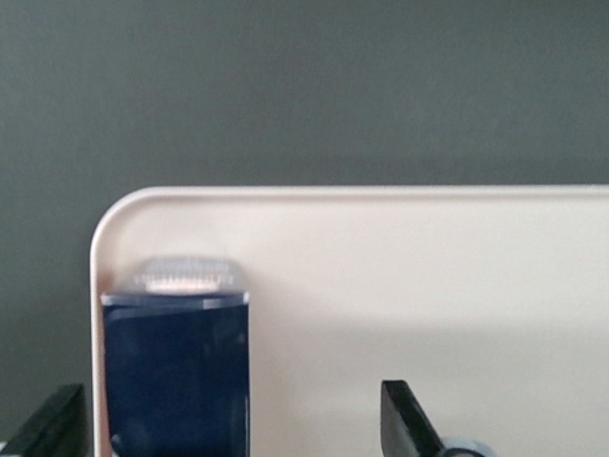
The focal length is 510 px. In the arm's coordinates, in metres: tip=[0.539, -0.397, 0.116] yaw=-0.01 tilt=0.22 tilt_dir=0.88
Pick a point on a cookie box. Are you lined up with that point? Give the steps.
Cookie box: pixel (173, 401)
Where the gripper would land: (229, 382)
Error right in the picture ~ -0.017 m
Error up in the picture ~ -0.003 m
Picture right, in the arm's axes = (cos(yaw), sin(yaw)) = (cos(-0.01), sin(-0.01)) = (1.000, -0.010)
Picture up, in the arm's axes = (-sin(yaw), cos(yaw)) = (0.010, 1.000)
Move = error right * picture right + error up * picture up = -0.017 * (1.000, -0.010) + (-0.003) * (0.010, 1.000) = (-0.017, -0.003) m
Goal = tip + move = (0.539, -0.397) + (-0.017, -0.003) = (0.522, -0.400) m
Length of the move = sqrt((-0.017)**2 + (-0.003)**2) = 0.017 m
Lined up (within 0.02 m)? 0.017 < 0.02, so yes
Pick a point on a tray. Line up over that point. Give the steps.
Tray: pixel (471, 293)
Where the gripper would land: (229, 382)
Error right in the picture ~ 0.145 m
Error up in the picture ~ 0.008 m
Picture right, in the arm's axes = (cos(yaw), sin(yaw)) = (cos(-0.01), sin(-0.01)) = (1.000, -0.010)
Picture up, in the arm's axes = (-sin(yaw), cos(yaw)) = (0.010, 1.000)
Move = error right * picture right + error up * picture up = 0.145 * (1.000, -0.010) + 0.008 * (0.010, 1.000) = (0.145, 0.007) m
Goal = tip + move = (0.539, -0.397) + (0.145, 0.007) = (0.684, -0.390) m
Length of the move = sqrt(0.145**2 + 0.007**2) = 0.145 m
Lined up before moving (within 0.02 m)? 0.145 >= 0.02, so no
